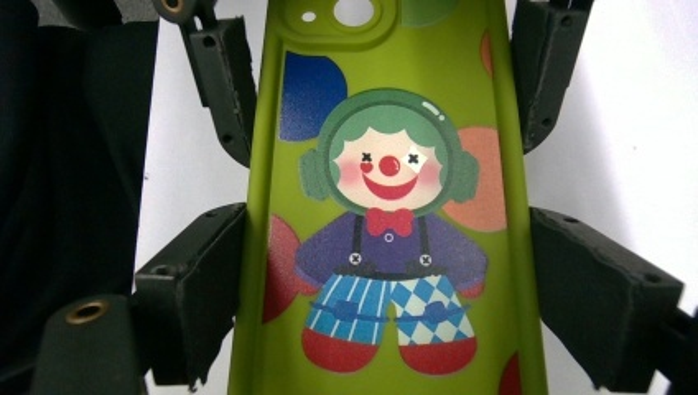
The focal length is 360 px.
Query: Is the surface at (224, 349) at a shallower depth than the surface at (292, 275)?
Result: no
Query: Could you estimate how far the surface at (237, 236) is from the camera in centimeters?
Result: The range from the camera to the surface at (237, 236) is 8.0 centimetres.
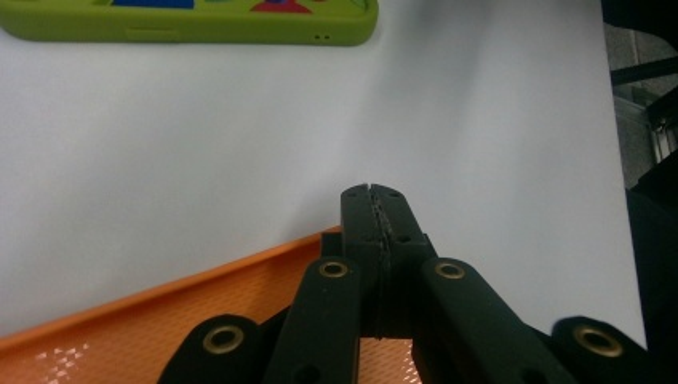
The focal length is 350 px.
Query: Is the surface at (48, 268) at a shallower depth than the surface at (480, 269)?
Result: yes
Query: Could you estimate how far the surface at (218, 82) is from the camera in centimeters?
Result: The range from the camera to the surface at (218, 82) is 13.9 centimetres.
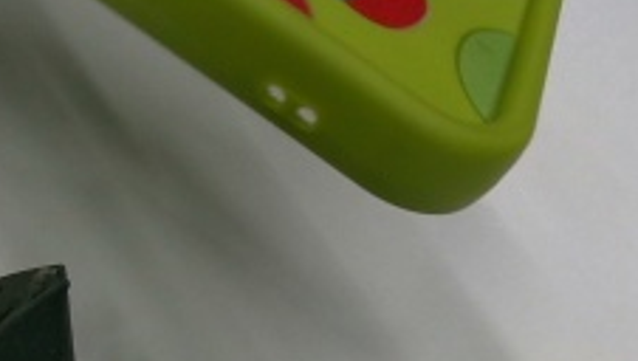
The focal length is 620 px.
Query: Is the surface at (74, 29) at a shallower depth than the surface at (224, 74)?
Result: no
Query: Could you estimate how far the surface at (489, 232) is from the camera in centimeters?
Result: The range from the camera to the surface at (489, 232) is 18.9 centimetres.
